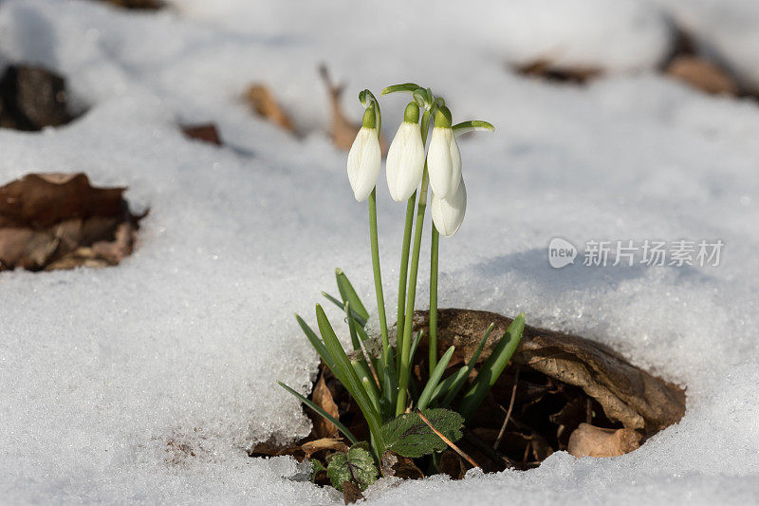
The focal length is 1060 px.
Tell me the distance from the viewpoint to the dry brown leaf located at (569,366). -> Looks like 0.295m.
